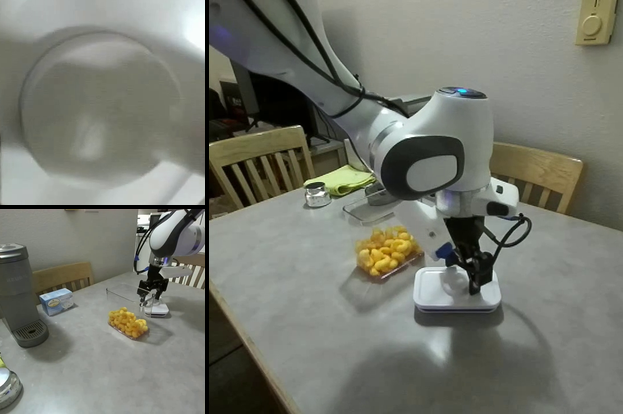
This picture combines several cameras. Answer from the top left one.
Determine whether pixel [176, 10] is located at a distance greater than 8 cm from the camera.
Yes
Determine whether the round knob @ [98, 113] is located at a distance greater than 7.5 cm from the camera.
Yes
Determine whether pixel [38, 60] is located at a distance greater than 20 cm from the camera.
No
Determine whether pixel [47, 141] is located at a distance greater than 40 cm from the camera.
No
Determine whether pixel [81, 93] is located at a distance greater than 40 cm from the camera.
No
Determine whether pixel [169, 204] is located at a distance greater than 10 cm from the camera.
Yes
